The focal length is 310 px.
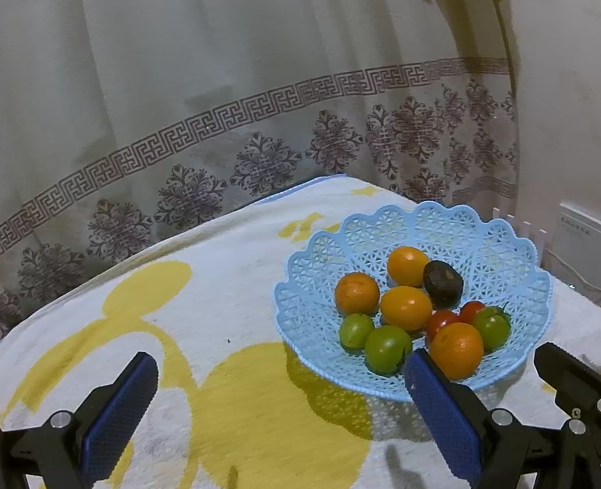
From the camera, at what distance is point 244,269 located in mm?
374

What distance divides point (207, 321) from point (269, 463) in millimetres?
177

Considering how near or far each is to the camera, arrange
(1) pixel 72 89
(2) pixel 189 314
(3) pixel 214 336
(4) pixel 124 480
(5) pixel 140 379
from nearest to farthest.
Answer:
(5) pixel 140 379, (4) pixel 124 480, (3) pixel 214 336, (2) pixel 189 314, (1) pixel 72 89

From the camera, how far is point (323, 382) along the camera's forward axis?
8.69 inches

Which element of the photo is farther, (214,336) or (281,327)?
(214,336)

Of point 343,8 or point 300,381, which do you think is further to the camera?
point 343,8

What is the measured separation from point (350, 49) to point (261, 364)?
53.9 centimetres

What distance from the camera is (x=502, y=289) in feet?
0.719

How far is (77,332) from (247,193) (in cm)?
40.4

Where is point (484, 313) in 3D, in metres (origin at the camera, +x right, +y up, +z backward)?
(0.128, -0.045, -0.184)

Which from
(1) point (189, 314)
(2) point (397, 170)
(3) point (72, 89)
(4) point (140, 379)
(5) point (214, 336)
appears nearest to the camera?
(4) point (140, 379)

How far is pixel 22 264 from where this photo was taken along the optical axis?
1.373 ft

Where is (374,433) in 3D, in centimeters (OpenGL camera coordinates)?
(5.2, -12.5, -17.6)

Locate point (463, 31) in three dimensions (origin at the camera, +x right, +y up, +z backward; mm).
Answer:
(476, 619, -642)

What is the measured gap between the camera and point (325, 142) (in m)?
0.620

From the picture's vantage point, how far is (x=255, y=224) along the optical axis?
1.493 ft

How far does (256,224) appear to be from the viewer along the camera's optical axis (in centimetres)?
45.5

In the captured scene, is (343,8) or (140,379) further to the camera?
(343,8)

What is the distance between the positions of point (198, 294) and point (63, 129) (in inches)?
14.97

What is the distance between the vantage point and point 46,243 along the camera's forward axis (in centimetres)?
42.3

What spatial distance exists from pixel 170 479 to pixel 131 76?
21.81 inches

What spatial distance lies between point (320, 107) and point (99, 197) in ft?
1.504

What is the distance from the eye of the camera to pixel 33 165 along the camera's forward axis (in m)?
0.370
